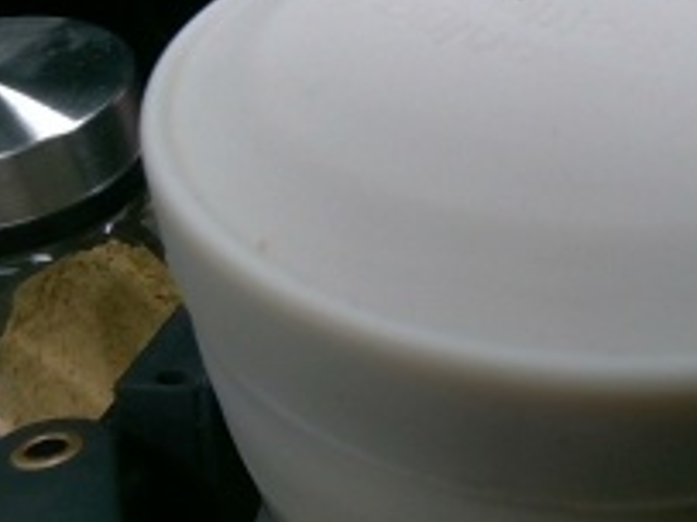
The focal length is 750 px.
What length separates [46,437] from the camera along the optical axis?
0.238ft

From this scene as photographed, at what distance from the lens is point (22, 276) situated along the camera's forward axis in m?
0.172

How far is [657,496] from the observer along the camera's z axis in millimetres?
47

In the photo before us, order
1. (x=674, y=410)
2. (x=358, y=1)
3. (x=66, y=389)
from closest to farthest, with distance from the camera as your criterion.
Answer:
(x=674, y=410) < (x=358, y=1) < (x=66, y=389)

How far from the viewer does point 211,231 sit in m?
0.050

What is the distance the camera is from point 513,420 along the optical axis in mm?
44

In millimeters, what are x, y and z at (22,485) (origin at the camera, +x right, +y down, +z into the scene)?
(-27, 19, 66)

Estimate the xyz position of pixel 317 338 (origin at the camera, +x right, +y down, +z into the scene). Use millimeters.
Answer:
(-2, 5, 46)

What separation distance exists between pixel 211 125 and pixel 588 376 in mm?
33

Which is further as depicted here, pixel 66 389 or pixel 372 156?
pixel 66 389

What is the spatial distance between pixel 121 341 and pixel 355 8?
0.478ft

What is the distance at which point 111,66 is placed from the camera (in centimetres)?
17.8

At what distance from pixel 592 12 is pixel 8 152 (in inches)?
5.04

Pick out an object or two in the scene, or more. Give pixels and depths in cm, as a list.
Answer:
- white lidded container (578, 231): 4.7 cm

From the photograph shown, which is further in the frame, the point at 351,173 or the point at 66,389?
the point at 66,389

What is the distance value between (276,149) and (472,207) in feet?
0.049

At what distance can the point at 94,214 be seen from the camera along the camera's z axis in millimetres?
172

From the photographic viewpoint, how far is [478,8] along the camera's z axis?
6.5 cm
